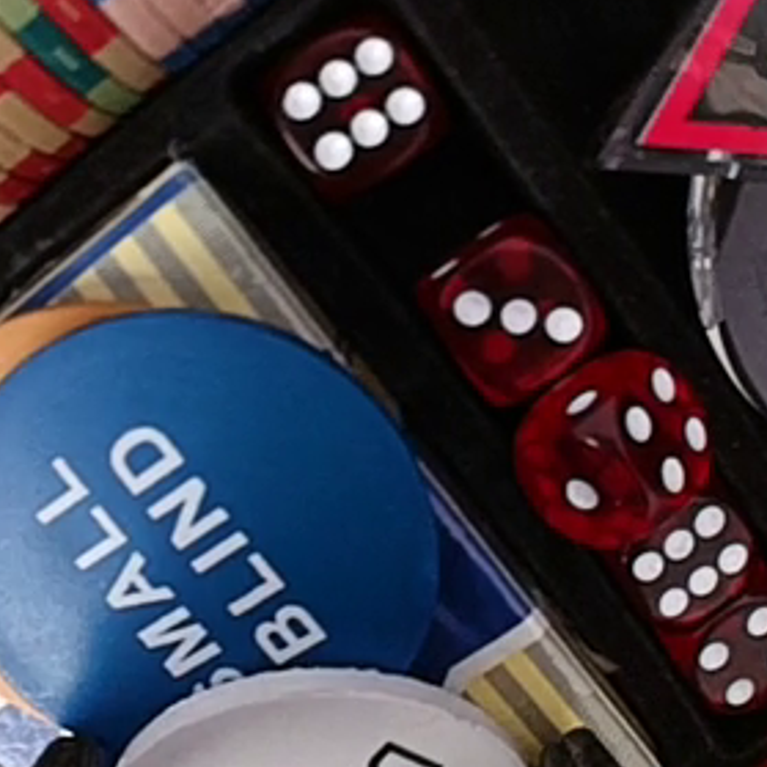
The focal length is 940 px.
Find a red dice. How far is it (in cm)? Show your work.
Pixel: (512, 309)
Endpoints: (466, 249), (562, 376)
Size in pixels = sqrt((562 - 466)**2 + (376 - 249)**2) = 159 px
Actual size ~ 1.6 cm
Depth = focal length * actual size / size in pixels = 940 * 1.6 / 159 = 9.5 cm
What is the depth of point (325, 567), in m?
0.085
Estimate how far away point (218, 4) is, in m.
0.081
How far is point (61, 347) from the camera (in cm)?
8.6
